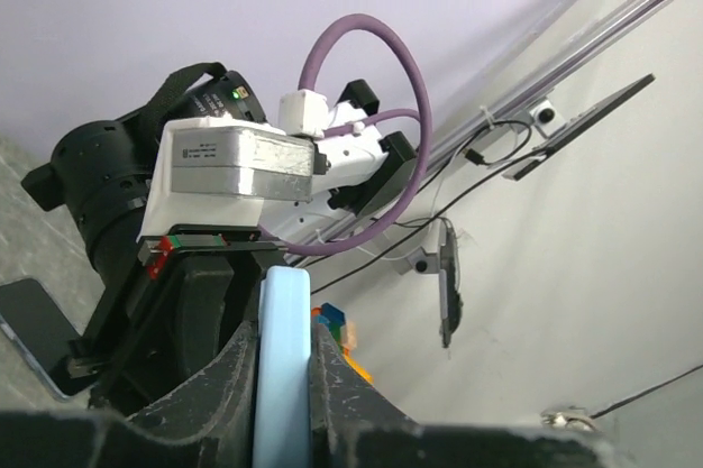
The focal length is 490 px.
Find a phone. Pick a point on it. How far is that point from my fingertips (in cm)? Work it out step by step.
Where the fingertips would meet: pixel (289, 329), depth ≈ 14.9 cm
Phone: pixel (28, 314), depth ≈ 53.5 cm
Ahead = object depth - fingertip depth = 53.5 - 14.9 = 38.6 cm
Right of the fingertips ≈ -30.6 cm
Down from the fingertips ≈ 3.0 cm
Distance = √(ahead² + right² + down²) = √(38.6² + (-30.6)² + 3.0²) = 49.3 cm
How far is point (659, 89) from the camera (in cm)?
102.4
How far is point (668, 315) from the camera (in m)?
1.70
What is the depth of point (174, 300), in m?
0.20
